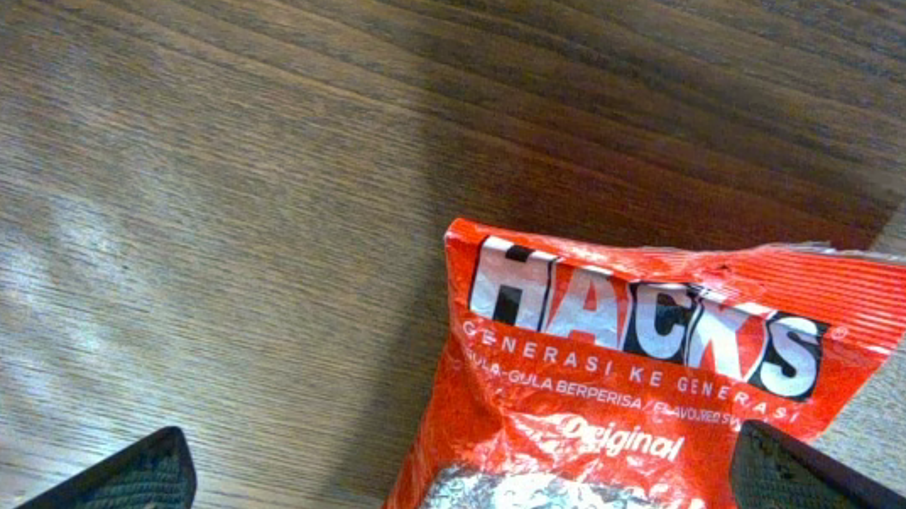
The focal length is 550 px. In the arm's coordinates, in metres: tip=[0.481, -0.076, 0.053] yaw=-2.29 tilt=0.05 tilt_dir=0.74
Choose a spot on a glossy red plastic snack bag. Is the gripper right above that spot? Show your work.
Glossy red plastic snack bag: at (624, 349)
Where the gripper would land: (469, 349)
Error right in the picture ≈ 0.035 m
Error up in the picture ≈ 0.000 m
Picture right, in the arm's axes = (cos(yaw), sin(yaw)) = (cos(-2.29), sin(-2.29)) = (-0.659, -0.752)
Picture up, in the arm's axes = (-sin(yaw), cos(yaw)) = (0.752, -0.659)
Move = error right × picture right + error up × picture up = 0.035 × (-0.659, -0.752) + 0.000 × (0.752, -0.659) = (-0.023, -0.026) m
Target = tip + move = (0.481, -0.076) + (-0.023, -0.026) = (0.458, -0.102) m
Distance to move = √((-0.023)² + (-0.026)²) = 0.035 m
Lined up (within 0.02 m)? 0.035 ≥ 0.02, so no
